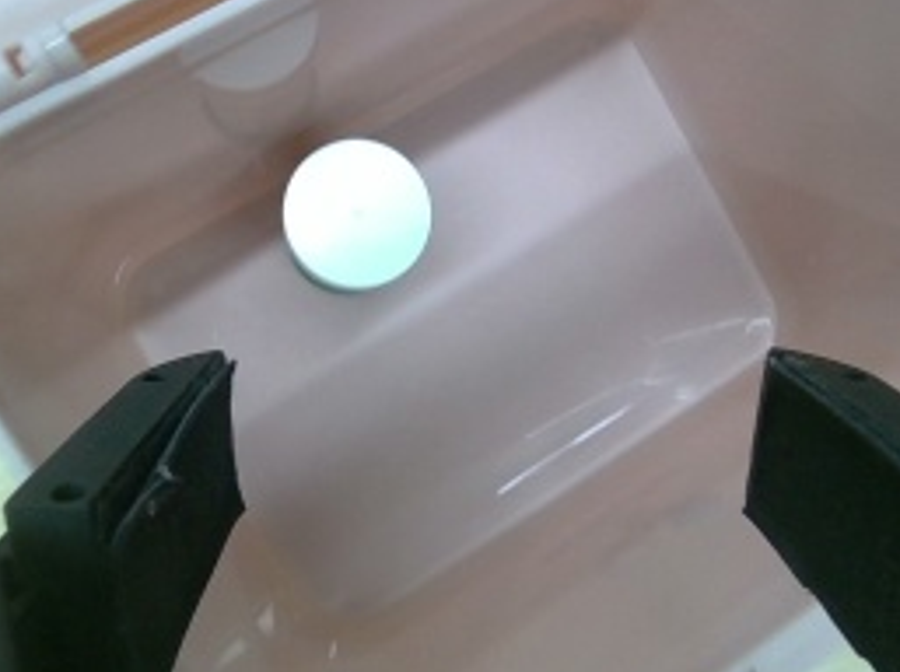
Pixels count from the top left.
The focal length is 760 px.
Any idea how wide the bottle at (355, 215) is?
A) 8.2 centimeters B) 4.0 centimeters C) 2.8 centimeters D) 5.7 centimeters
B
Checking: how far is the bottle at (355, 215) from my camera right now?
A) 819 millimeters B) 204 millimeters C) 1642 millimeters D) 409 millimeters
B
